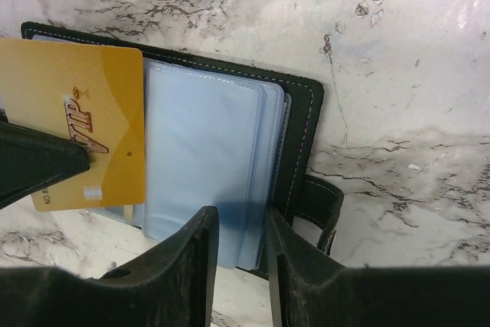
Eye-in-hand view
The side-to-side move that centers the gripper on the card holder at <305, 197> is 30 mm to the right.
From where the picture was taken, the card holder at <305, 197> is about 139 mm away.
